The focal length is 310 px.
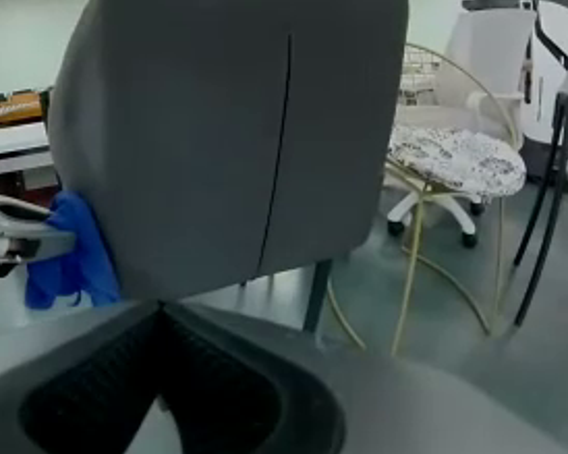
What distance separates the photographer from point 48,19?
11.280 feet

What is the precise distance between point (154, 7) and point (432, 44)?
5.945 metres

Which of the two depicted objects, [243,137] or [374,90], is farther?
[374,90]

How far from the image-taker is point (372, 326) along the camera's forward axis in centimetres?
97.5

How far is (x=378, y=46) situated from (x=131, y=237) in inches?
12.08

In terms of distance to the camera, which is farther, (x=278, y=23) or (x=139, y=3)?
(x=278, y=23)

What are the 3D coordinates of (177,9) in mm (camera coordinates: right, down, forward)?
(-63, -146, 169)

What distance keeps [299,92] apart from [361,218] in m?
0.241

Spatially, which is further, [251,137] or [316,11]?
[251,137]

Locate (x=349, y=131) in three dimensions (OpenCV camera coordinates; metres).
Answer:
(0.072, -0.097, 0.336)

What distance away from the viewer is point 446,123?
115.7 centimetres

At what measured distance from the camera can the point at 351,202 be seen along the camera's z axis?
424 millimetres

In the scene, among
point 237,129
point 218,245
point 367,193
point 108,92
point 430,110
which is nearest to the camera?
point 108,92

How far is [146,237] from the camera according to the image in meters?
0.296

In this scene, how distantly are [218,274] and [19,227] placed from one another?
0.793ft

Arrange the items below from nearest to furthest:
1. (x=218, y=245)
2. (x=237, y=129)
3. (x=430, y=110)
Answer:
(x=237, y=129) < (x=218, y=245) < (x=430, y=110)

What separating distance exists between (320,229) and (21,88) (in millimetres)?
5957

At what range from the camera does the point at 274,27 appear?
0.216 metres

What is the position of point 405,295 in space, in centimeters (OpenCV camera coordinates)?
(28.5, 16.2, 78.1)

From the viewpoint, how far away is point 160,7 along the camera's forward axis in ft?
0.532

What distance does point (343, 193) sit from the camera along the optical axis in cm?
40.3

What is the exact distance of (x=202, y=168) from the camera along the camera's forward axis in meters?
0.271

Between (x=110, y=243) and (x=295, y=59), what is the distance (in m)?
0.252
